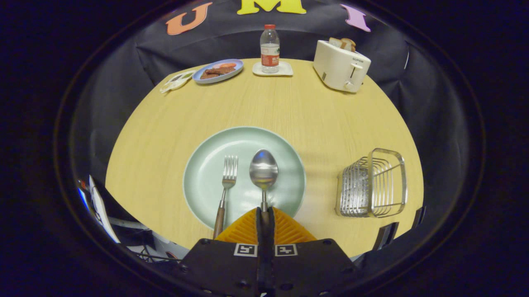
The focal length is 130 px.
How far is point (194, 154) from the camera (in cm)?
20.8
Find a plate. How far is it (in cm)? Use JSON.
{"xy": [210, 81], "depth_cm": 34.0}
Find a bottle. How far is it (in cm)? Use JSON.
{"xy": [267, 62], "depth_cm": 33.1}
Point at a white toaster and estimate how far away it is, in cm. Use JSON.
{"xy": [340, 65], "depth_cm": 23.4}
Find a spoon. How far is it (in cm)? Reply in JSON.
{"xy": [263, 165], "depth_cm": 19.1}
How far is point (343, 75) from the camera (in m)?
0.263
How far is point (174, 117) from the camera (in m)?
0.293
